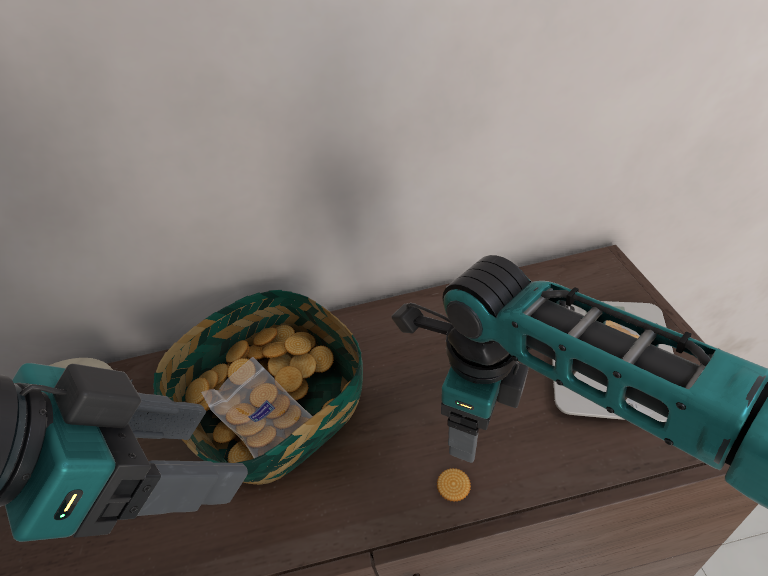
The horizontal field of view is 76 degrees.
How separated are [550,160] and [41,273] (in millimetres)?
813

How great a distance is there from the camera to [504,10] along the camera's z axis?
0.630 metres

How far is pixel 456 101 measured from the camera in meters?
0.697

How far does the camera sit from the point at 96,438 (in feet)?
0.895

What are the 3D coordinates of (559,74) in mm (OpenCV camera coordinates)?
(249, -303, 700)

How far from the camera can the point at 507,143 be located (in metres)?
0.757

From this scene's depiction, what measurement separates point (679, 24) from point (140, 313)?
0.934 m

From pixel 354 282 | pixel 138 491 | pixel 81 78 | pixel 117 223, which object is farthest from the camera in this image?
pixel 354 282

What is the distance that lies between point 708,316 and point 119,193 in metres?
1.249

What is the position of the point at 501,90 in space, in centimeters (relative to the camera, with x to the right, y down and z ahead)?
(16.7, -28.0, 69.9)

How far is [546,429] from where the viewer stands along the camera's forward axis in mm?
679

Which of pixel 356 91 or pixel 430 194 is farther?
pixel 430 194

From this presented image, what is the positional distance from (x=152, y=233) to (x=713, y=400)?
2.371 feet

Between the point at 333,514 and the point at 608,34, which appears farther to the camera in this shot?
the point at 608,34

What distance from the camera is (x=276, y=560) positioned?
602 millimetres

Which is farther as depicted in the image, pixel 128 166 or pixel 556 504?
pixel 128 166

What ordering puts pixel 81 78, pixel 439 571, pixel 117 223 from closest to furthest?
pixel 81 78 → pixel 439 571 → pixel 117 223

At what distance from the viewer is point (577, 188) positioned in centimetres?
84.0

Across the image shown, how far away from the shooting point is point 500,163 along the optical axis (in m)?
0.779

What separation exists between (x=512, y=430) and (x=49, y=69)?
0.737 meters

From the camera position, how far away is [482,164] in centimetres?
77.3

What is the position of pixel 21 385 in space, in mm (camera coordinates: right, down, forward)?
(-198, 53, 270)

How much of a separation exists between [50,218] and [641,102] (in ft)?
2.913
